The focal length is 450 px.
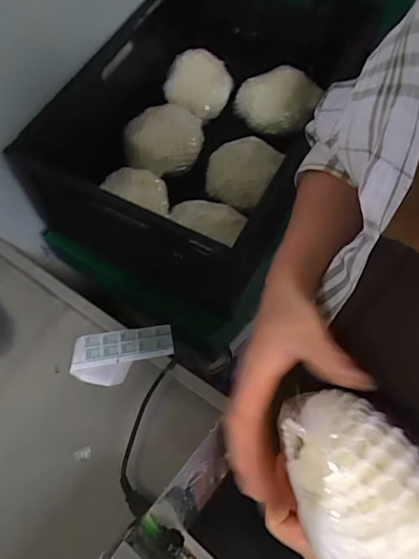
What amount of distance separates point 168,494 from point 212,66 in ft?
2.732

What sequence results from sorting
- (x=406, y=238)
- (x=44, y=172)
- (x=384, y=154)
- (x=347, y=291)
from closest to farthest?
1. (x=406, y=238)
2. (x=384, y=154)
3. (x=347, y=291)
4. (x=44, y=172)

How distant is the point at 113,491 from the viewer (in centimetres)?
63.6

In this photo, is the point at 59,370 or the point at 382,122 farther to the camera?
the point at 59,370

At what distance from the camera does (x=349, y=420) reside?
289 millimetres

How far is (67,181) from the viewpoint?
64.8cm

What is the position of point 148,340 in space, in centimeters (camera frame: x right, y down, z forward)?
(-9.8, 9.8, 71.9)

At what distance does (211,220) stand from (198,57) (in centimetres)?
41.3

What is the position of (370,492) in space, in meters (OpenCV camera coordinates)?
(0.088, 0.117, 0.252)

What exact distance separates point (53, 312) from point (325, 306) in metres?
0.589

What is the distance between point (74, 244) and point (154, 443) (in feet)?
1.258

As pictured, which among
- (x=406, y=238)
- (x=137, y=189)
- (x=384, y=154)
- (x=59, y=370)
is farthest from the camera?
(x=137, y=189)

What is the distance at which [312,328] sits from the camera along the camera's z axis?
1.073 feet

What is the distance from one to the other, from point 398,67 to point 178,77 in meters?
0.734

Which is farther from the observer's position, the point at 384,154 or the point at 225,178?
the point at 225,178

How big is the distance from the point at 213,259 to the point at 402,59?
1.233 ft

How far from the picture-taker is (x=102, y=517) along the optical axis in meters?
0.622

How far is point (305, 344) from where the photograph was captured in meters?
0.321

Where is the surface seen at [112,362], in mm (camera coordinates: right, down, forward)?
(-153, 131, 702)

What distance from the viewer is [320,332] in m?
0.325

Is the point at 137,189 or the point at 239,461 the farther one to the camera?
the point at 137,189

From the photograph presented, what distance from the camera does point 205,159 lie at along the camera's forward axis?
89.1cm

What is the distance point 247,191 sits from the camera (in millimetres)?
822
